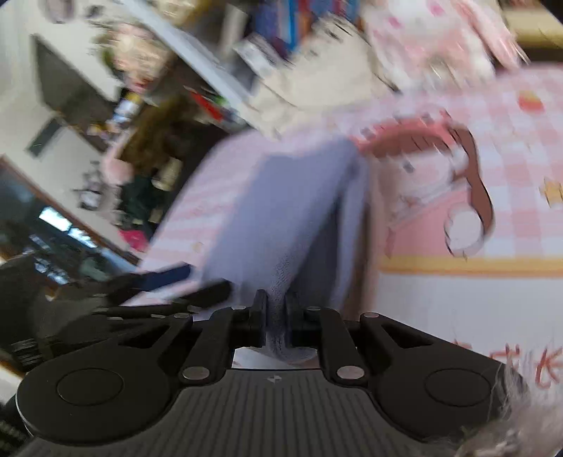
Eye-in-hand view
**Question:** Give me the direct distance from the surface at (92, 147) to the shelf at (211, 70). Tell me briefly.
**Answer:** roughly 2.38m

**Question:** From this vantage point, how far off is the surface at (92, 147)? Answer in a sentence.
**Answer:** Its depth is about 2.11m.

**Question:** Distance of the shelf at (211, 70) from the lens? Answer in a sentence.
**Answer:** It's 0.50m away.

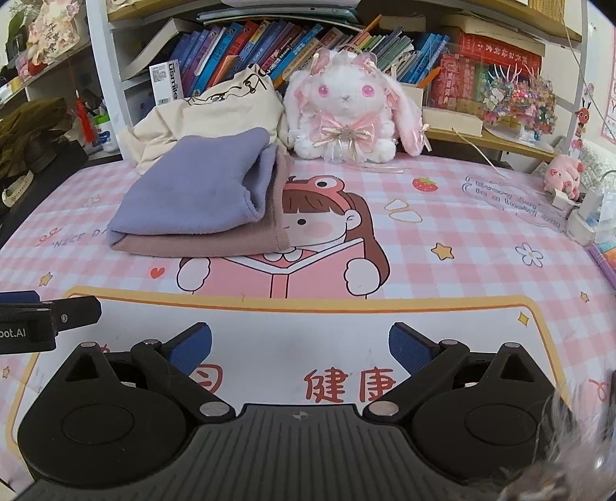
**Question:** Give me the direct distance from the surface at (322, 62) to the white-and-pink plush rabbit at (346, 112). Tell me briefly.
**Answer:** roughly 0.08m

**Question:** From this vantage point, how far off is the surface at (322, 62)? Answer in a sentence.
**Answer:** Its depth is about 0.33m.

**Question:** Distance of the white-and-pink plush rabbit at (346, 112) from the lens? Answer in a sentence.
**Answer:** It's 0.36m away.

